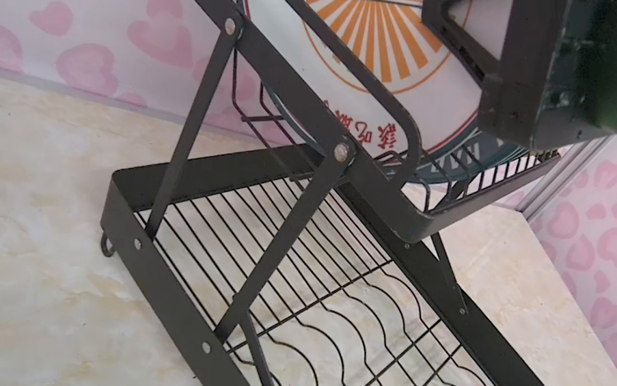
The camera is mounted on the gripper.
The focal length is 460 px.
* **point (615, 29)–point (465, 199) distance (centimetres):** 12.0
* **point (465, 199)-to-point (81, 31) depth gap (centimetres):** 30.1
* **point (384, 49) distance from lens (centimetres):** 25.2
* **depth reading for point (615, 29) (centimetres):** 13.5
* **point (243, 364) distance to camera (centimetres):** 40.1
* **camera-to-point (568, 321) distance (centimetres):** 67.7
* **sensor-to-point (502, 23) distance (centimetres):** 19.6
